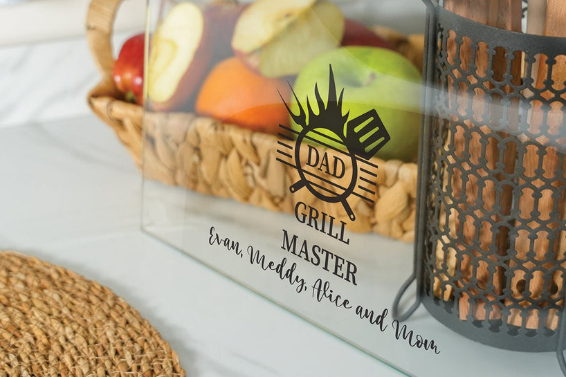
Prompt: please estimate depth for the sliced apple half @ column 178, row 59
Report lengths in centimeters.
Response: 85.7 centimeters

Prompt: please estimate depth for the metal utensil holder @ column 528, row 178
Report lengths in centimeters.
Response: 71.2 centimeters

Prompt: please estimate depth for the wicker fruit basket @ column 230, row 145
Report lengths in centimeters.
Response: 85.2 centimeters

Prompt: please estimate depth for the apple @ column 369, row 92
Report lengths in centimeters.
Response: 76.0 centimeters

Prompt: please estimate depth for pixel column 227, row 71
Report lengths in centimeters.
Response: 83.0 centimeters

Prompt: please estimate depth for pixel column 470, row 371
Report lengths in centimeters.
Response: 76.9 centimeters

